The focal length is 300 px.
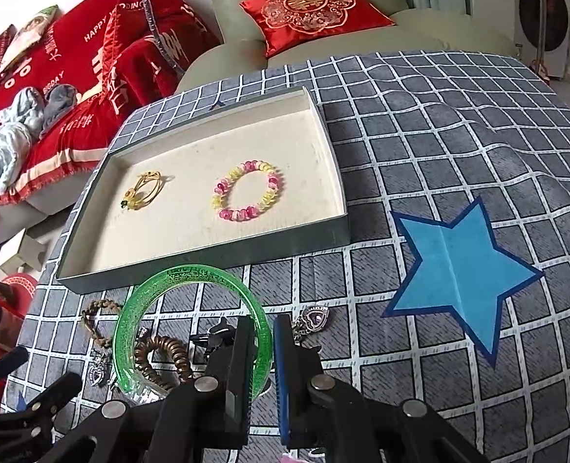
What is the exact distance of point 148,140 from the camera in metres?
0.363

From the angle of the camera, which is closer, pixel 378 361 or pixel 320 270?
pixel 378 361

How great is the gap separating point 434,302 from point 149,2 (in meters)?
0.977

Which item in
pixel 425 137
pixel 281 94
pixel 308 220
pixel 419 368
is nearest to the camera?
pixel 419 368

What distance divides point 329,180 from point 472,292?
156 mm

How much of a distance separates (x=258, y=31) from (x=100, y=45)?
88.3 cm

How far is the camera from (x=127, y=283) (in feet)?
0.826

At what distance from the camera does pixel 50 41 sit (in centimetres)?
102.1

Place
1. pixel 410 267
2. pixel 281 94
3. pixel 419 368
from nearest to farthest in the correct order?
pixel 419 368 → pixel 410 267 → pixel 281 94

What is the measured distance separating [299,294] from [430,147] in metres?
0.195

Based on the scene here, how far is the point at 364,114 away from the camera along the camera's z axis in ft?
1.056

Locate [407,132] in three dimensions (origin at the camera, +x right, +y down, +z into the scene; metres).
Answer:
(0.131, -0.106, 0.289)

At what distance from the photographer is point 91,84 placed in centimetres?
120.0

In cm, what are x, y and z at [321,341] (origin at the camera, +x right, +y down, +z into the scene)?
(2.5, 7.2, 18.8)

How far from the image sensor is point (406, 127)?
294 millimetres

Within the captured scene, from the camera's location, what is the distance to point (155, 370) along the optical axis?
0.188 meters

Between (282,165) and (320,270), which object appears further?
(282,165)

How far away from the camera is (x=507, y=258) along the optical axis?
184mm

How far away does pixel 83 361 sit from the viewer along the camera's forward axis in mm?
216

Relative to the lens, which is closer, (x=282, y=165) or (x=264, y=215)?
(x=264, y=215)

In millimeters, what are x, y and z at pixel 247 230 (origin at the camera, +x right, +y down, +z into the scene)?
(-32, -1, 255)

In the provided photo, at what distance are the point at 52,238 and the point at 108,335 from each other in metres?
1.605

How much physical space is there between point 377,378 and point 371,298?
0.055 metres
